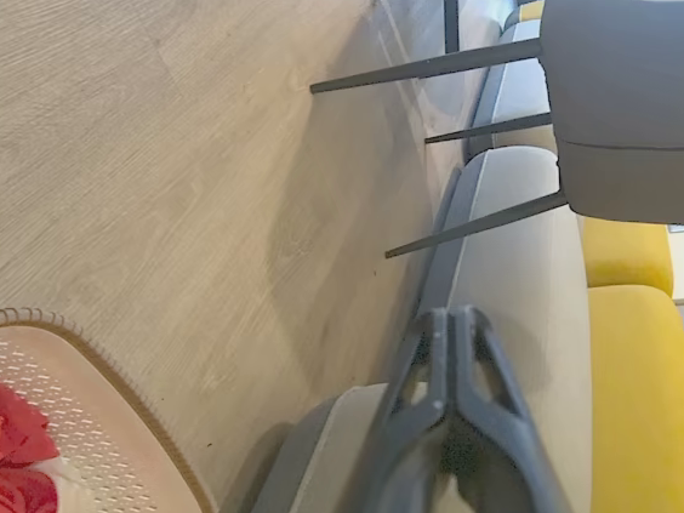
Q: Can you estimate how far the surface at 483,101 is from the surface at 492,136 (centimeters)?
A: 23.8cm
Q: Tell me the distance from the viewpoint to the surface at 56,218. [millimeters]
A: 610mm
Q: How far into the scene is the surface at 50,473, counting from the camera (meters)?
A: 0.509m
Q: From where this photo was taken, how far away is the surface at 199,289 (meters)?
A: 0.765m
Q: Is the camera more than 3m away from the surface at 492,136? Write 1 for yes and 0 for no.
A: 0
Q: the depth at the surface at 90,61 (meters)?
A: 0.660m
